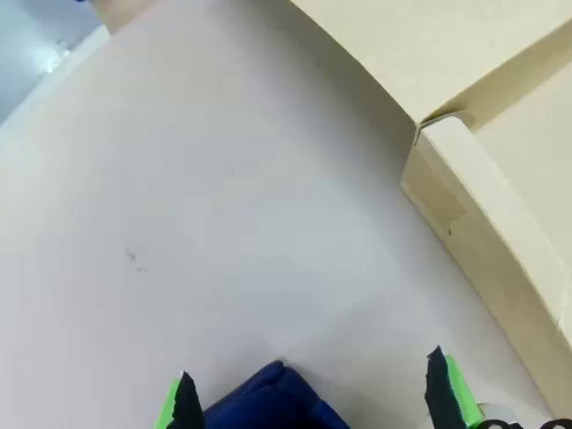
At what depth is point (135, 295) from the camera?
259 millimetres

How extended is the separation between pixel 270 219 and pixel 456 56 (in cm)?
14.3

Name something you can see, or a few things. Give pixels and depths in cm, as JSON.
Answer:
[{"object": "navy pencil case", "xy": [272, 427], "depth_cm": 15.9}]

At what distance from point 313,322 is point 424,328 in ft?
0.216

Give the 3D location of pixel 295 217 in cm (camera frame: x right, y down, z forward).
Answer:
(0.6, 0.2, 25.4)

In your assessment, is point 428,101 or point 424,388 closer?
point 428,101

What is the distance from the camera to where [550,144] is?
0.788 ft

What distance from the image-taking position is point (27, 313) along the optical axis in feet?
0.882

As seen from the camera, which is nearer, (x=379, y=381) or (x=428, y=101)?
(x=428, y=101)

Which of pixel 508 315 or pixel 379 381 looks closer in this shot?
pixel 508 315

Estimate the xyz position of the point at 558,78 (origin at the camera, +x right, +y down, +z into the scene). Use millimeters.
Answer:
(194, -100, 247)

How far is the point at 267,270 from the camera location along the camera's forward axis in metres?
0.250

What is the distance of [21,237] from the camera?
0.926 ft

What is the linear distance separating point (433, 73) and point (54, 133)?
278 mm

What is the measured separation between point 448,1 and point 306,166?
0.425 feet

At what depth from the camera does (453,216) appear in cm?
19.1

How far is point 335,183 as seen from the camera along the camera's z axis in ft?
0.837

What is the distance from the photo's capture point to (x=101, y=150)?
0.937 feet
